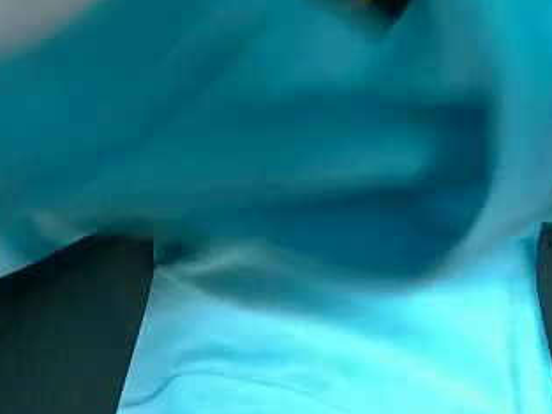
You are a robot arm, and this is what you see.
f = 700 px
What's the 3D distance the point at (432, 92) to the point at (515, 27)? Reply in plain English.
roughly 19 mm

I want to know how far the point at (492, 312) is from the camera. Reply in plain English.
It's roughly 166 mm from the lens.

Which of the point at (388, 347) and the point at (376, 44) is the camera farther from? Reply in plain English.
The farther one is the point at (388, 347).

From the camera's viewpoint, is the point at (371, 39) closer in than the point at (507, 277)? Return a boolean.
true

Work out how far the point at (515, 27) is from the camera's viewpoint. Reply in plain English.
The point at (515, 27) sits about 114 mm away.

